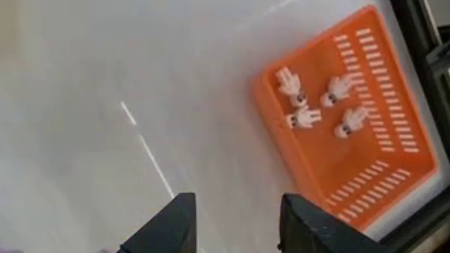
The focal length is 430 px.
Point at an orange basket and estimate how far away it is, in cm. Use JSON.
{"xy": [357, 172], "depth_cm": 39.1}
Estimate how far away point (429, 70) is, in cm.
39.3
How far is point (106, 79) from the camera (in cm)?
31.2
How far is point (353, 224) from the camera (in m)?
0.340
